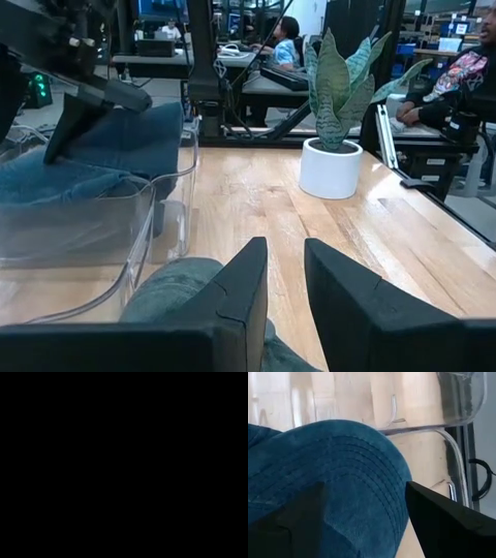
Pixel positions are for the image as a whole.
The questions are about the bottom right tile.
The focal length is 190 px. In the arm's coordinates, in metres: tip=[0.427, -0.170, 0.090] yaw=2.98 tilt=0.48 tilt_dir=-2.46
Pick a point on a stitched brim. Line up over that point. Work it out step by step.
Stitched brim: at (349, 461)
Where the gripper would land: (363, 488)
Error right in the picture ≈ -0.008 m
Error up in the picture ≈ 0.015 m
Picture right, in the arm's axes = (cos(yaw), sin(yaw)) = (cos(2.98), sin(2.98)) = (-0.987, 0.161)
Picture up, in the arm's axes = (-sin(yaw), cos(yaw)) = (-0.161, -0.987)
Move = error right × picture right + error up × picture up = -0.008 × (-0.987, 0.161) + 0.015 × (-0.161, -0.987) = (0.005, -0.016) m
New position = tip + move = (0.427, -0.170) + (0.005, -0.016) = (0.432, -0.186) m
Distance to move = √(0.005² + (-0.016)²) = 0.017 m
Lined up before moving (within 0.02 m)? 0.017 < 0.02, so yes
